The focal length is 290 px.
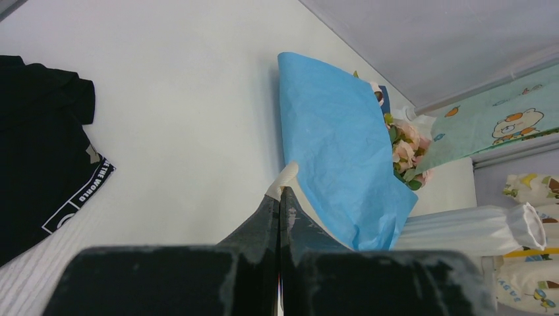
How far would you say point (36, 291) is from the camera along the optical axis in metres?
0.266

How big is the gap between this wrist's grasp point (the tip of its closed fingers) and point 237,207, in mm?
275

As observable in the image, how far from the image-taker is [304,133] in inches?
17.84

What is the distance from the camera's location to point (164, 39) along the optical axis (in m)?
0.423

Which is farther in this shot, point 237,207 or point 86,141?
point 237,207

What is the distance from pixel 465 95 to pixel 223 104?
55.4 cm

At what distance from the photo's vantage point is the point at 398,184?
0.514m

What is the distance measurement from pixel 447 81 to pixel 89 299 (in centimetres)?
92.7

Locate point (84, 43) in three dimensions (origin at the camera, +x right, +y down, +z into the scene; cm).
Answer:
(-25.1, -14.5, 35.4)

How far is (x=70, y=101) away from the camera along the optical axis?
0.307 metres

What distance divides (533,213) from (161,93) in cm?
58.0

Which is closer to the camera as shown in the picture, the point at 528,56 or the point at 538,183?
the point at 528,56

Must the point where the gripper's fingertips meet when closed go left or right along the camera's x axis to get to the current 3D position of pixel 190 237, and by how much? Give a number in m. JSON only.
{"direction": "left", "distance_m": 0.117}

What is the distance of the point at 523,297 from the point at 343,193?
1.789ft

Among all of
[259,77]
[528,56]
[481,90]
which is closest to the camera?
[259,77]

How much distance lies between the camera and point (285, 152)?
456mm

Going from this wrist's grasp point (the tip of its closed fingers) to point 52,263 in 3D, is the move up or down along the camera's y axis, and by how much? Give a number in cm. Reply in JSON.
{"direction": "down", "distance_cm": 8.4}

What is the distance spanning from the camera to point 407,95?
861 mm

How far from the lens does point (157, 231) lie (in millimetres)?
342

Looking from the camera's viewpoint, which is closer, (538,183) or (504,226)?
(504,226)

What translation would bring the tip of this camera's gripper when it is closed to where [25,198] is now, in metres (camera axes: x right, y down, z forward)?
(-0.236, 0.018, 0.110)

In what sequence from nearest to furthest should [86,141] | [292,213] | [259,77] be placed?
[292,213], [86,141], [259,77]

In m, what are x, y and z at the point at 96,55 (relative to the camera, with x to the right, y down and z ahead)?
(-0.238, -0.132, 0.358)

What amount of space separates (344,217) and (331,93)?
0.666 ft

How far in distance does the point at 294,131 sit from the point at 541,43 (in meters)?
0.651

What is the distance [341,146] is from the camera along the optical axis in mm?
460

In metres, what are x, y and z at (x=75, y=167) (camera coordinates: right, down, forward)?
(-0.213, 0.009, 0.288)
